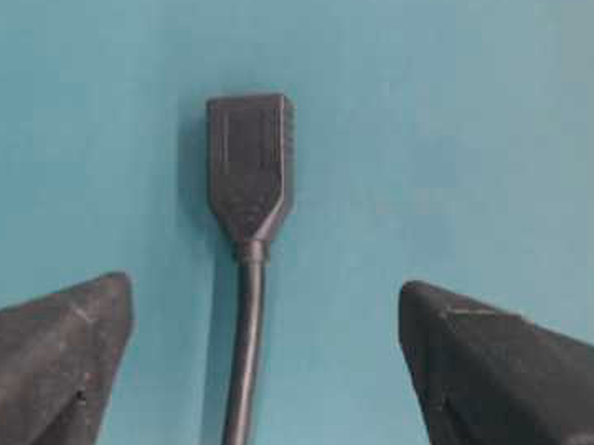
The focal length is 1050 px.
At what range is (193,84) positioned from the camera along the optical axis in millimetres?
224

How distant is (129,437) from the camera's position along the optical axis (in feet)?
0.71

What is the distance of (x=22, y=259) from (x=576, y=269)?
11.6 centimetres

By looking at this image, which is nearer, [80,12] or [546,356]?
[546,356]

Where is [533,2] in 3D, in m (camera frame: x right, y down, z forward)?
(0.050, -0.047, 0.226)

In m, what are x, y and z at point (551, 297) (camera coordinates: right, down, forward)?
(0.053, 0.016, 0.219)

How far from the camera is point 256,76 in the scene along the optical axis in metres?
0.22

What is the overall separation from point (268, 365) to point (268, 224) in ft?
0.10

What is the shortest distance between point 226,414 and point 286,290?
28 millimetres

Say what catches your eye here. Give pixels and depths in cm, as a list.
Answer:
- all-black blunt socket (249,167): 21.2 cm

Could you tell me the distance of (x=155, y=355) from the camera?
21.8cm

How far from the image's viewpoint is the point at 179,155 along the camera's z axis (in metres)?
0.22

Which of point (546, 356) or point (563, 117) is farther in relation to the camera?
point (563, 117)

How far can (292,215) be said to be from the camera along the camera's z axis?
0.725ft

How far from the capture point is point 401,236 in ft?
0.72

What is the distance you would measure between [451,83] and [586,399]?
0.14 meters

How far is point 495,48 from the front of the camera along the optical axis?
0.737 feet
